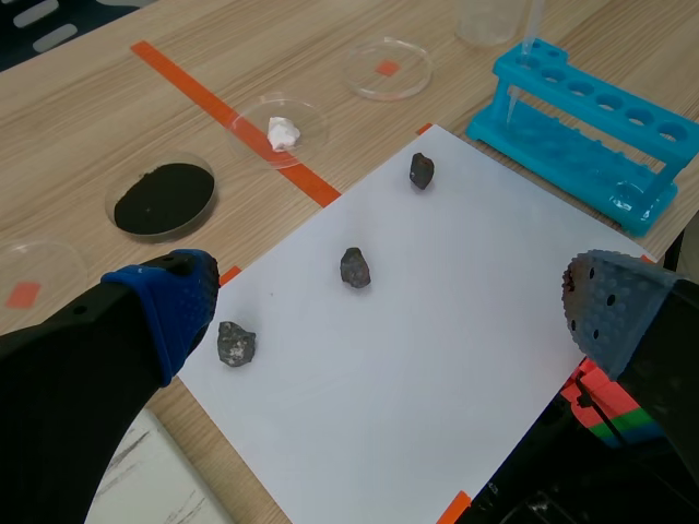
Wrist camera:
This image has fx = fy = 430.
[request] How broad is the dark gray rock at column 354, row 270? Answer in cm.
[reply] 2.0 cm
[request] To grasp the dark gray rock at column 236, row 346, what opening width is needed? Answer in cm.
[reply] 2.3 cm
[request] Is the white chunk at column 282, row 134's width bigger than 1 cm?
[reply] yes
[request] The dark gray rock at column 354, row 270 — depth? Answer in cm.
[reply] 29.3 cm
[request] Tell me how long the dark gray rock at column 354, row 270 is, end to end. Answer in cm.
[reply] 2.8 cm
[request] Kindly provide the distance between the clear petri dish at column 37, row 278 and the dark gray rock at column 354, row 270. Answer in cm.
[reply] 23.6 cm
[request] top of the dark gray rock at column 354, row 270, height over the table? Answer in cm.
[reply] 2.3 cm
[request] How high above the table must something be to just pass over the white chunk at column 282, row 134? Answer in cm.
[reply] 1.7 cm
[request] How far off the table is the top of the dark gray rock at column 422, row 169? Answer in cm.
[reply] 2.1 cm
